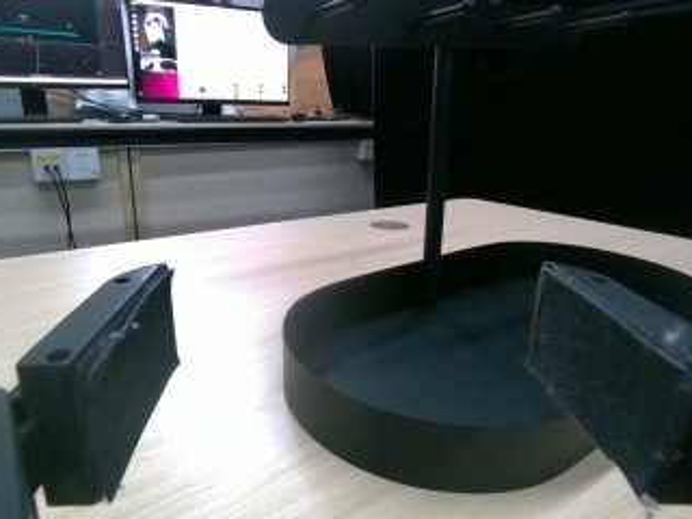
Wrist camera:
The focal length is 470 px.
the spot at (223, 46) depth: 1.61 m
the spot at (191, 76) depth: 1.60 m
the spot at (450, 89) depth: 0.30 m
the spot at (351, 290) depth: 0.30 m
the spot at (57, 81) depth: 1.42 m
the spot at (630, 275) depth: 0.37 m
